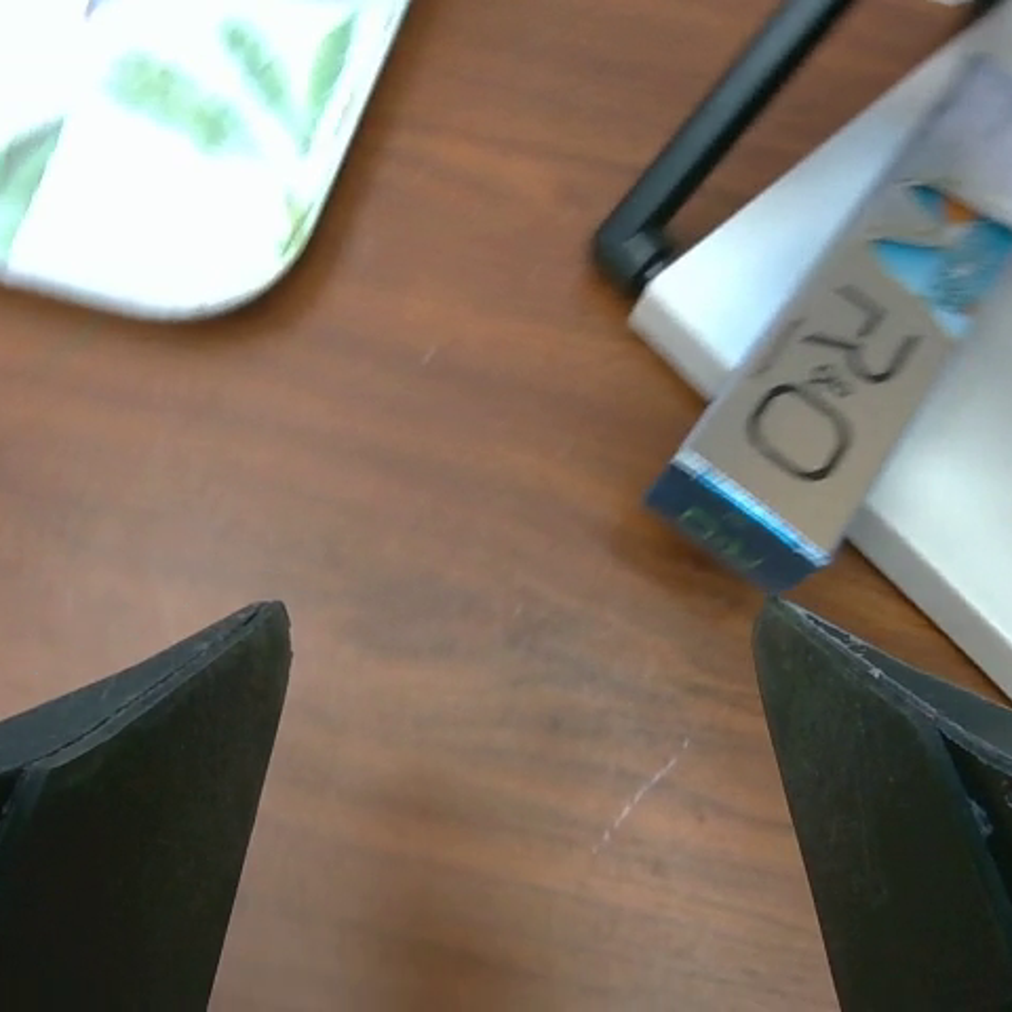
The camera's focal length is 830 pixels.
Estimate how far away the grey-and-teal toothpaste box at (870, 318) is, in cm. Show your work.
Physical size: about 4.4 cm
Edges: (810, 277), (940, 367)
Size in pixels = sqrt((940 - 810)^2 + (367 - 277)^2) = 158 px
Depth = focal length * physical size / size in pixels = 830 * 4.4 / 158 = 23.1 cm
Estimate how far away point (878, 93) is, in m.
0.346
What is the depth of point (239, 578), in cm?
26.0
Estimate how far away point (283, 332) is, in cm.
28.6
